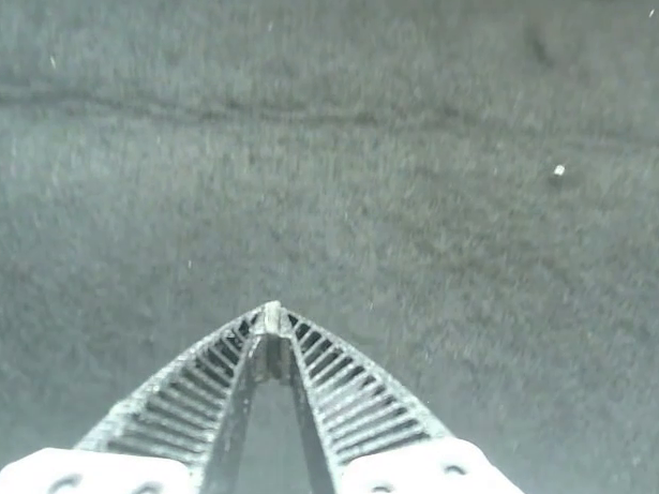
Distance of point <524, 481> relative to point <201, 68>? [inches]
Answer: ~7.4 in.
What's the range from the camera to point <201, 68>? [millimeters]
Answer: ~189 mm.
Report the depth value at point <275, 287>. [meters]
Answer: ~0.168 m.
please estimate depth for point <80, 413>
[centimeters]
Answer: ~14.5 cm.
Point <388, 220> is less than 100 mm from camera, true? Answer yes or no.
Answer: No.
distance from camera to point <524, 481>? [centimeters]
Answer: ~16.6 cm.
